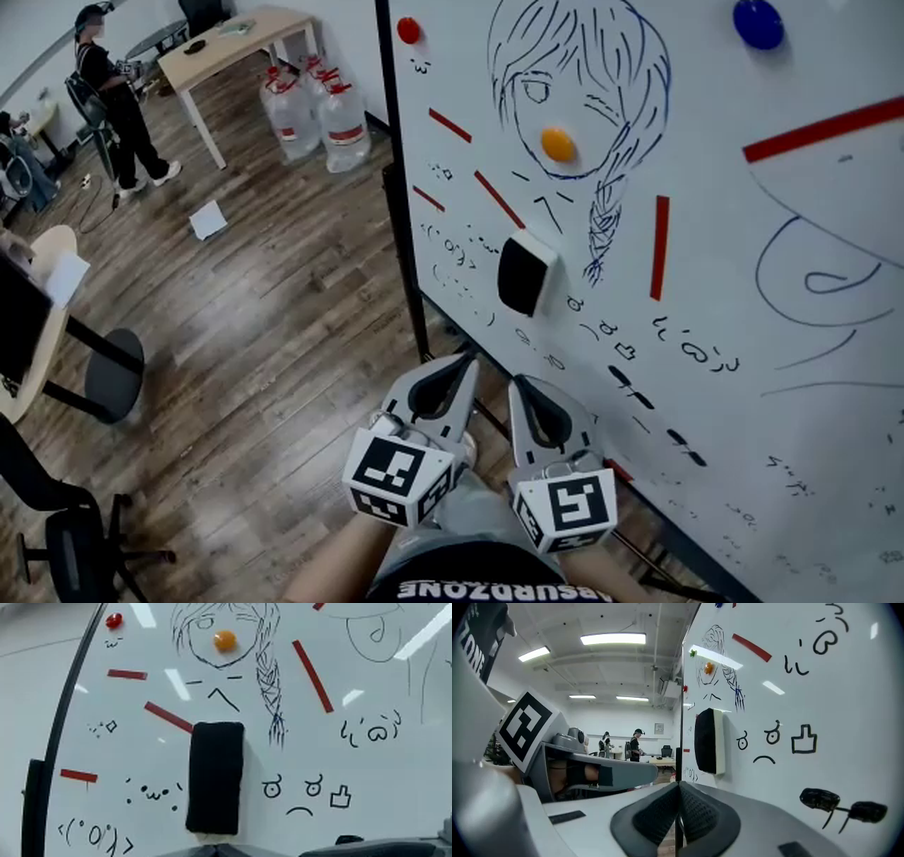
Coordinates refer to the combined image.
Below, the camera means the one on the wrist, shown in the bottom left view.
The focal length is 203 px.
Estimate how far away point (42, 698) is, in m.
1.367
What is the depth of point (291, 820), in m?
0.205
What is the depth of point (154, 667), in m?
0.258
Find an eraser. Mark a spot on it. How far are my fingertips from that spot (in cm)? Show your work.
Where the fingertips would meet: pixel (225, 840), depth: about 11.0 cm
Eraser: pixel (217, 779), depth: about 19.5 cm
Forward = object depth - fingertip depth = 19.5 - 11.0 = 8.5 cm
Right of the fingertips: about -0.2 cm
Down from the fingertips: about -2.1 cm
Straight-line distance = sqrt(forward^2 + right^2 + down^2) = sqrt(8.5^2 + (-0.2)^2 + (-2.1)^2) = 8.8 cm
